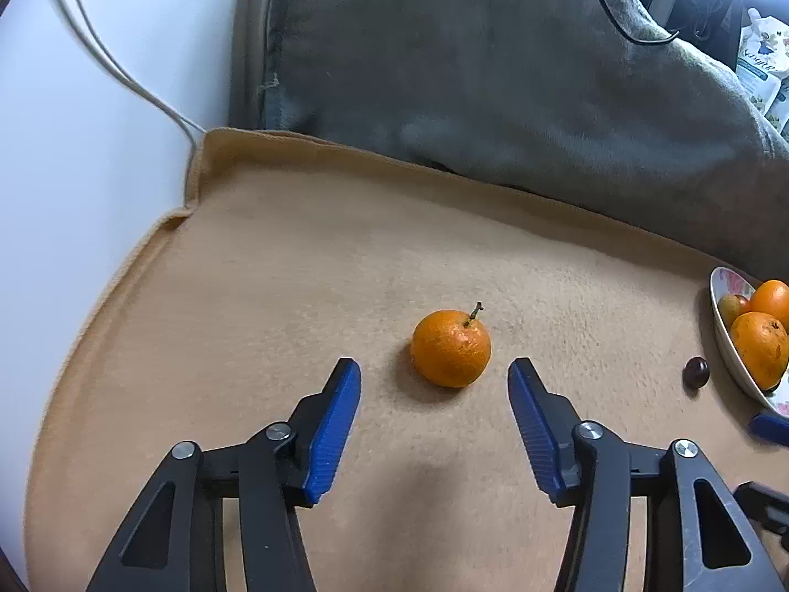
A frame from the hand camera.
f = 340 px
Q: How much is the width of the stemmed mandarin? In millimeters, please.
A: approx. 36 millimeters
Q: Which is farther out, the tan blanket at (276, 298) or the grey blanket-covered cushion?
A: the grey blanket-covered cushion
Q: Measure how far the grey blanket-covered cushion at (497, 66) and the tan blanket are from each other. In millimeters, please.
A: approx. 195 millimeters
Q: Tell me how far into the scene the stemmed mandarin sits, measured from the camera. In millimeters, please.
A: approx. 137 millimeters
